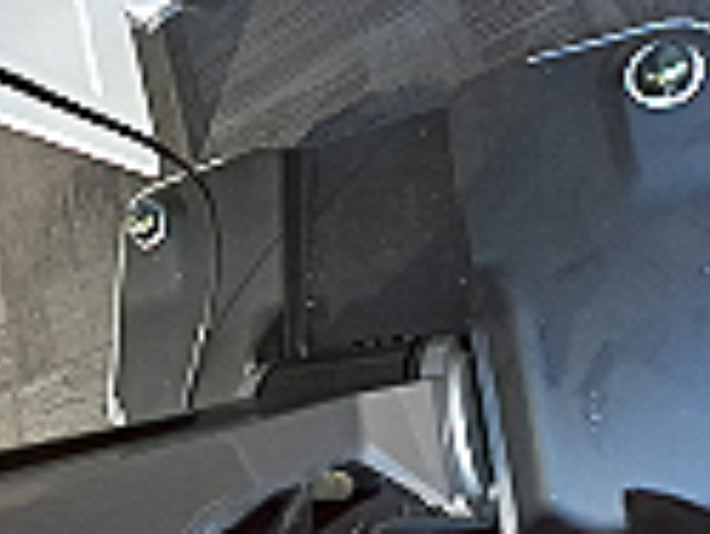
Prompt: Give me the depth of pixel (213,71). A rough figure will do.
Response: About 88 centimetres.

Prompt: Is pixel (71,338) out past 200 centimetres from the camera?
Response: No.

Prompt: How far is pixel (156,93) from where the picture was taken? A rough figure will do.
Response: About 89 centimetres.

Prompt: Compute the depth of pixel (48,406) in camera coordinates. A rough figure will do.
Response: About 88 centimetres.

Prompt: Give the depth of pixel (82,366) relative to the camera. A rough figure will do.
Response: About 85 centimetres.

Prompt: How far away does pixel (122,53) sit from the point where this was shot? A rough figure will do.
Response: About 83 centimetres.

Prompt: If I'm looking through this camera, how far away is pixel (207,76)? A rough figure will do.
Response: About 89 centimetres.

